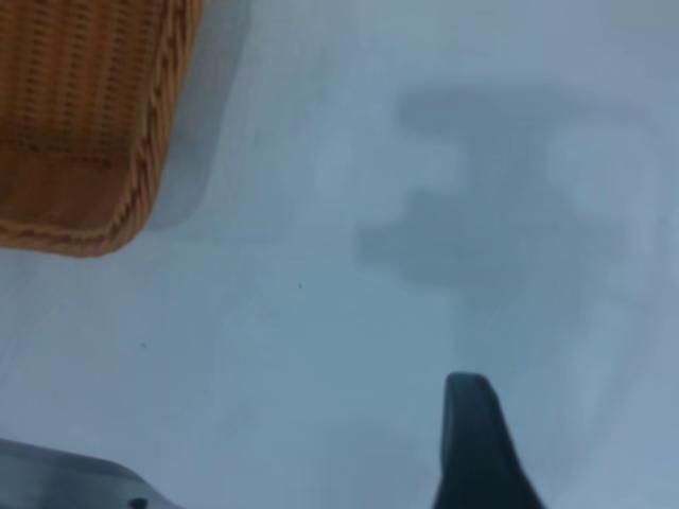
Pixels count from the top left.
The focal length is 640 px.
Not the pixel distance, the real one: how far is the point at (597, 77) from the point at (298, 283)?
1: 21.7 cm
2: 11.3 cm
1: 21.7 cm
What's the depth of the point at (298, 283) in this frame?
1: 104.4 cm
2: 65.5 cm
3: 166.4 cm
4: 41.1 cm
4: 41.1 cm
From the camera, how far is the point at (637, 460)?
1: 69.1 cm
2: 42.4 cm
2: 42.4 cm
Checking: how far is the point at (99, 162) from my camera right now?
1: 4.9 cm
2: 39.1 cm
3: 9.8 cm
4: 19.6 cm
2: 39.1 cm
closer one? the point at (21, 460) / the point at (597, 77)
1: the point at (21, 460)
2: the point at (597, 77)
2: the point at (597, 77)
Range to the point at (207, 381)?
1: 71.4 cm
2: 201.7 cm
3: 120.0 cm
4: 42.5 cm
4: 42.5 cm
What is the Euclidean distance between the point at (637, 460) and the point at (207, 381)?
1: 49.5 cm
2: 28.5 cm
2: 28.5 cm
I'd like the distance from the camera to the point at (329, 165).
1: 39.7 cm
2: 27.8 cm
1: 39.7 cm
